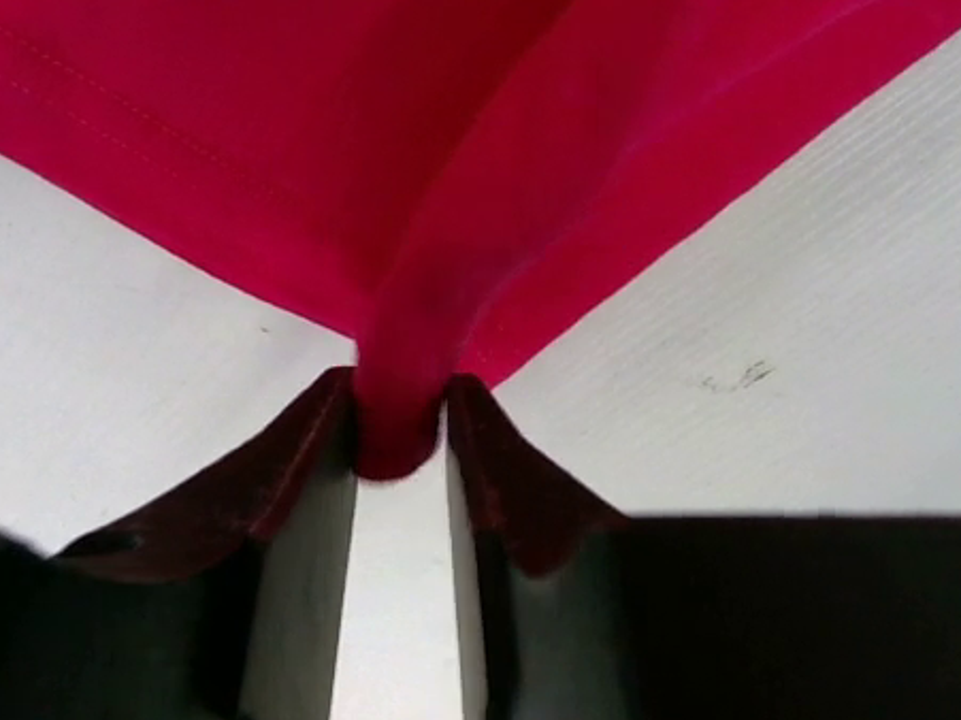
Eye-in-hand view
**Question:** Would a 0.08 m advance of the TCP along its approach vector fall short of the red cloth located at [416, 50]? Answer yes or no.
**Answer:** no

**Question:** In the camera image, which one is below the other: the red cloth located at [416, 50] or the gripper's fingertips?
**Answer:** the gripper's fingertips

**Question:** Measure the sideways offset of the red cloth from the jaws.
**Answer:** right 0.002 m

